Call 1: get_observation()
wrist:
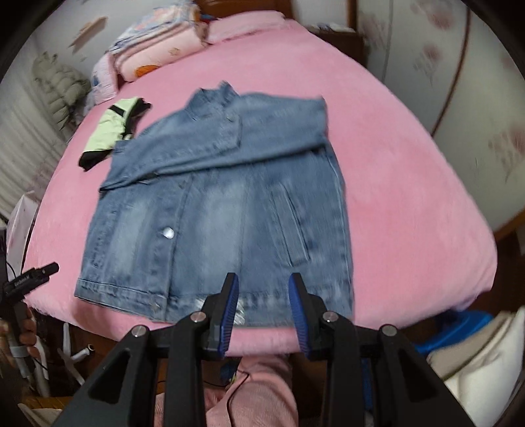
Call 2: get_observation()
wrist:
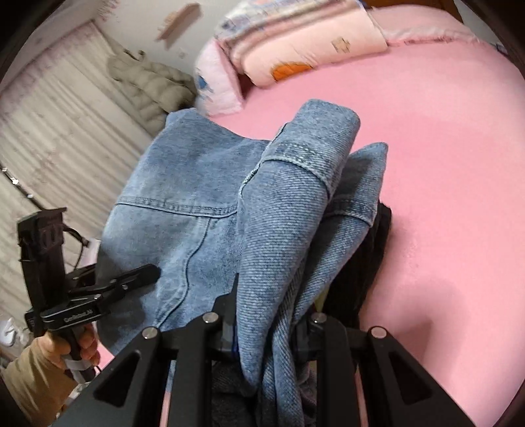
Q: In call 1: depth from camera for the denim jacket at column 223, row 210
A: Depth: 30.4 cm.
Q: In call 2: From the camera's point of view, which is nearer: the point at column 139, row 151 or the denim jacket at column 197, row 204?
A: It looks like the denim jacket at column 197, row 204 is nearer.
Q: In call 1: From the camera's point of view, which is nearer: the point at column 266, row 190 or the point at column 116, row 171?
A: The closer one is the point at column 266, row 190.
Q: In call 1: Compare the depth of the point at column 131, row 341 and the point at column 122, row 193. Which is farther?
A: The point at column 122, row 193 is the more distant one.
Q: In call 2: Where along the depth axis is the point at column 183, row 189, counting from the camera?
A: About 18.4 cm.
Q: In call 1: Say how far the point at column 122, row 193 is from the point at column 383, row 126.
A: About 61.2 cm, straight-line.
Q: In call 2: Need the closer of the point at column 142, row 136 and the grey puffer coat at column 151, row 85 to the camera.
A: Going with the grey puffer coat at column 151, row 85.
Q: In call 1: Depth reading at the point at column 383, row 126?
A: Around 34.9 cm.
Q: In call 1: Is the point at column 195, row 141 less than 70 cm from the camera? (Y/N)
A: Y.
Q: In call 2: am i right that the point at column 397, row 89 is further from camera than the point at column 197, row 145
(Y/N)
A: Y.
